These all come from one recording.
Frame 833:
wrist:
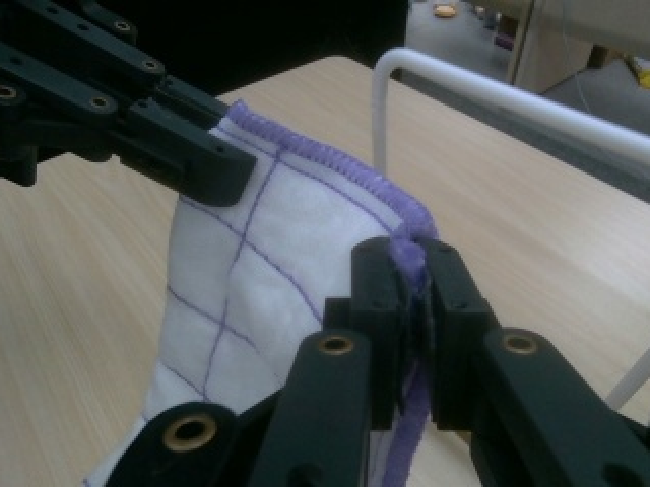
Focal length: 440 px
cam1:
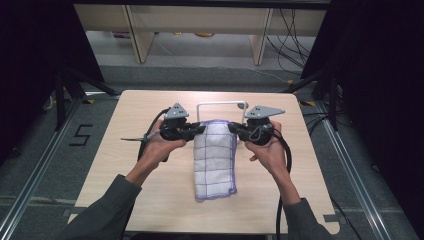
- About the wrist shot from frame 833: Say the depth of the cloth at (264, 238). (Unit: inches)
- approximately 6.0 in
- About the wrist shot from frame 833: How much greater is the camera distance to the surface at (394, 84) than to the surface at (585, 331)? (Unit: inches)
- approximately 10.6 in
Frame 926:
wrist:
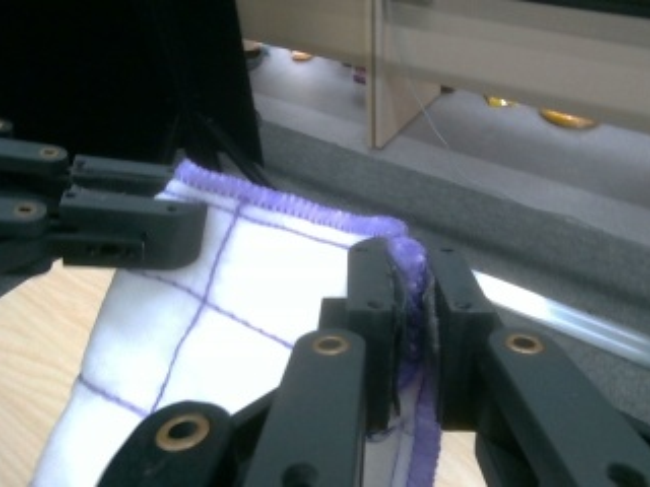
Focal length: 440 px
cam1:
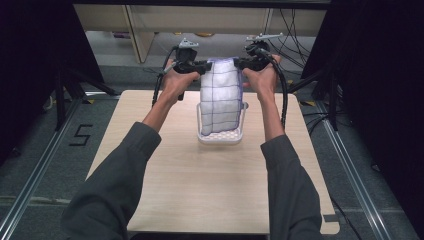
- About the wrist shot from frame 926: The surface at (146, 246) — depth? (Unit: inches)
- approximately 5.4 in
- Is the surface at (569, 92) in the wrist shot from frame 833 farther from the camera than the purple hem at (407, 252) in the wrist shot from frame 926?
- yes
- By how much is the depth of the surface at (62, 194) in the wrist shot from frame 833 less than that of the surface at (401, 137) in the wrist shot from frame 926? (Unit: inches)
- 55.1 in
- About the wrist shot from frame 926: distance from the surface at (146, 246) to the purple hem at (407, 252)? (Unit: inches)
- approximately 3.3 in
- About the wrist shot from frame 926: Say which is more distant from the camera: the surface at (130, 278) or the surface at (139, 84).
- the surface at (139, 84)
